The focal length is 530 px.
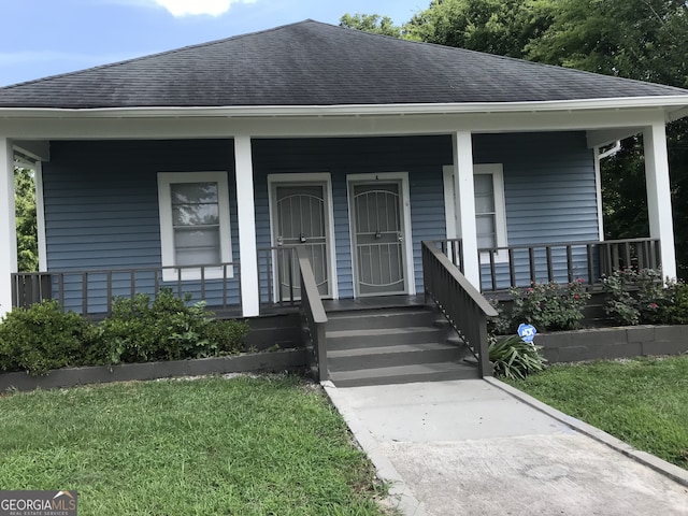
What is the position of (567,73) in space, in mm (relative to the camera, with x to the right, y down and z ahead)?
(3504, -2896, 8367)

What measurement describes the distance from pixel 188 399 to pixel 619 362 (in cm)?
483

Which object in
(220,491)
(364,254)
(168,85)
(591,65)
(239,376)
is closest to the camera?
(220,491)

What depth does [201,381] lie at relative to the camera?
5.60 meters

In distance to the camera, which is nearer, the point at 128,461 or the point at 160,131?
the point at 128,461

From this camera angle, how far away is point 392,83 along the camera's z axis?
7.37 meters

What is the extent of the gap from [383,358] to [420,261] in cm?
308

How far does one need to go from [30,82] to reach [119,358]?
12.8 feet

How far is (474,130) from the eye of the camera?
7.03 metres

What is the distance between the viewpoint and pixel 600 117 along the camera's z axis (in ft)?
23.7

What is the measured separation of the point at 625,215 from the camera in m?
13.9

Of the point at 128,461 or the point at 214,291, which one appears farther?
the point at 214,291

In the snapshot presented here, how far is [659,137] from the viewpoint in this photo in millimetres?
7211

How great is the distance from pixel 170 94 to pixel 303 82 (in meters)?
1.77

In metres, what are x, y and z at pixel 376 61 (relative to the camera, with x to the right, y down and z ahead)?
(0.52, -3.12, 8.46)

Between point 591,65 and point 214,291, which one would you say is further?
point 591,65

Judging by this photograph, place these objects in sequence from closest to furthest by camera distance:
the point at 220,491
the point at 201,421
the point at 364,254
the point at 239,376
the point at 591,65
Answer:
the point at 220,491 → the point at 201,421 → the point at 239,376 → the point at 364,254 → the point at 591,65

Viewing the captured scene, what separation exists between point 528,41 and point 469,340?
14.8 metres

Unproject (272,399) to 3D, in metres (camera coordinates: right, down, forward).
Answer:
(-0.64, 1.27, 4.78)

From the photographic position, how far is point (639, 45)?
12023mm

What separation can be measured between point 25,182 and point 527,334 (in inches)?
874

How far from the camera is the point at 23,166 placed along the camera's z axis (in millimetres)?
8352

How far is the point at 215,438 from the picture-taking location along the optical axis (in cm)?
380
